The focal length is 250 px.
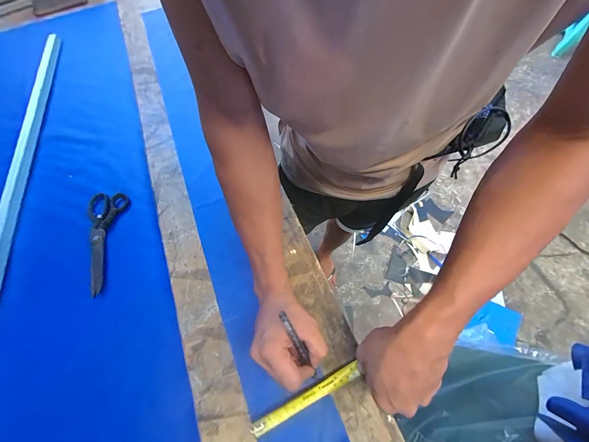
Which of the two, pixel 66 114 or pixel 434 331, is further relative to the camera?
pixel 66 114

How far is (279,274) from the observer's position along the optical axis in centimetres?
35.0

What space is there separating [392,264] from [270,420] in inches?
42.64

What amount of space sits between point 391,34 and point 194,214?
408 mm

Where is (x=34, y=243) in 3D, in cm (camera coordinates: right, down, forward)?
(-50.3, 4.4, 49.3)

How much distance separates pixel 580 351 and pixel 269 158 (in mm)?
860

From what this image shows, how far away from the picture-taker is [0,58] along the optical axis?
2.372ft

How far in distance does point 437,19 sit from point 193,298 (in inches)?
17.42

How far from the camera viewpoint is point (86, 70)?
2.444 ft

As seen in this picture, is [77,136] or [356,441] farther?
[77,136]

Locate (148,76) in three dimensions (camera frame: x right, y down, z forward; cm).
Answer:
(-37.5, -37.2, 65.3)

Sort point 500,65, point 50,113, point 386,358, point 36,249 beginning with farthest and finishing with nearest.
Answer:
1. point 50,113
2. point 36,249
3. point 386,358
4. point 500,65

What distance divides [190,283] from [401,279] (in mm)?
1096

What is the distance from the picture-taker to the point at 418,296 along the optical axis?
47.08 inches

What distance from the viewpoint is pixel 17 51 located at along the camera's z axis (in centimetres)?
74.3

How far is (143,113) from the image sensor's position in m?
0.595

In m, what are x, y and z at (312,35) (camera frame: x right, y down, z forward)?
(0.014, -0.146, 0.199)

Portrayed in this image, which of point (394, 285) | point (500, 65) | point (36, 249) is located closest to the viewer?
point (500, 65)

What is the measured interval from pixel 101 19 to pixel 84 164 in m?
0.587

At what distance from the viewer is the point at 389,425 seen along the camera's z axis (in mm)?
328

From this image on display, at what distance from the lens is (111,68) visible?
2.631 feet

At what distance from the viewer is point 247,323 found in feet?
1.288

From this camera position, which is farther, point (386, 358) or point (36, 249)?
point (36, 249)
